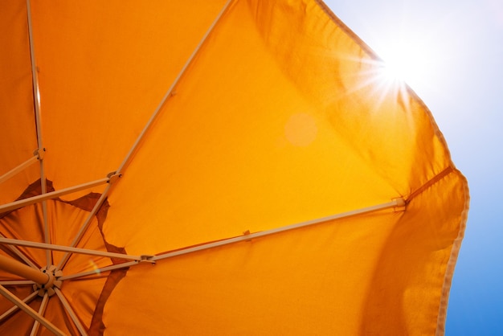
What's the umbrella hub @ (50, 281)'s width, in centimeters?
9.5 centimeters

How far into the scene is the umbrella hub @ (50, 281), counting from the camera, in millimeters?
1322 millimeters

